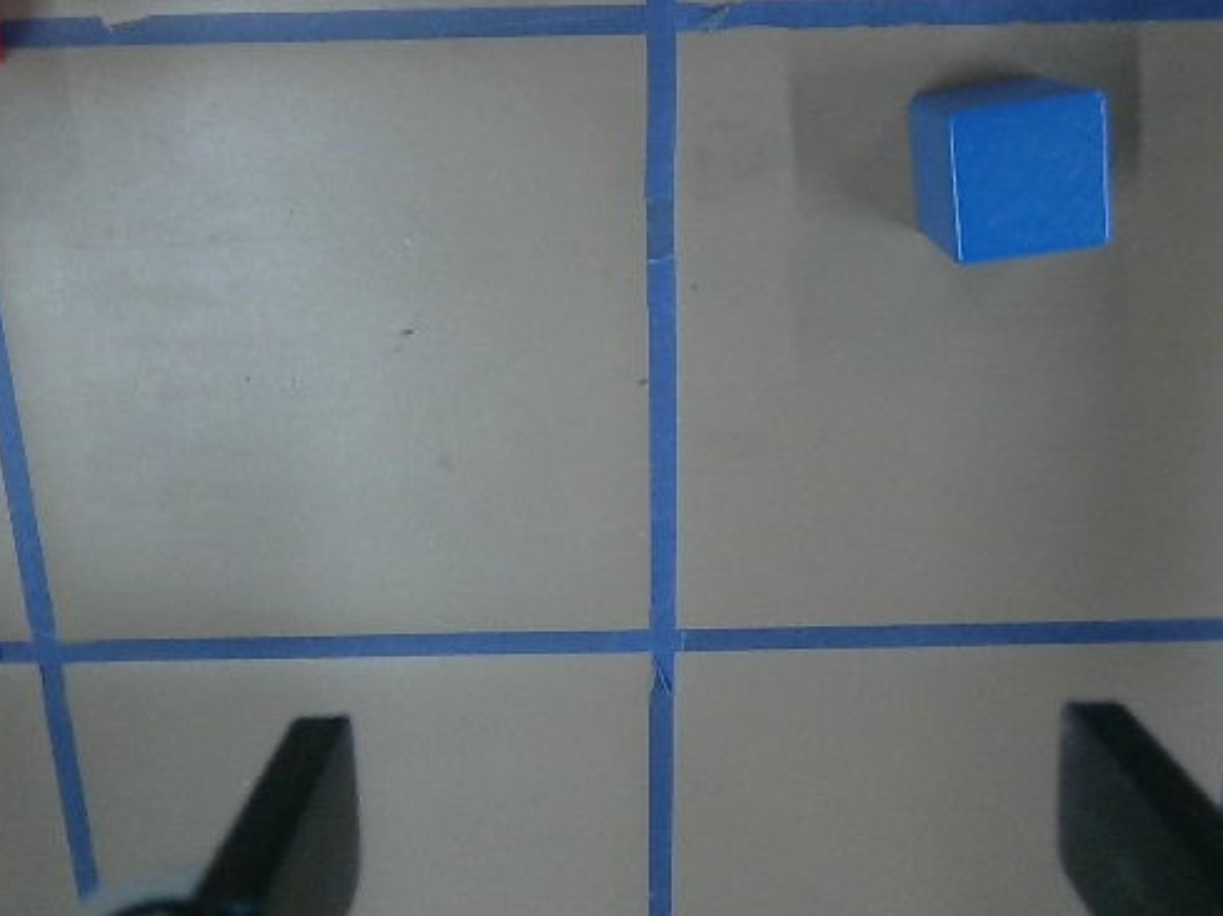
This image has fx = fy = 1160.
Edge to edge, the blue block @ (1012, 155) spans 2.5 in.
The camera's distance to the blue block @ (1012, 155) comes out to 14.3 in.
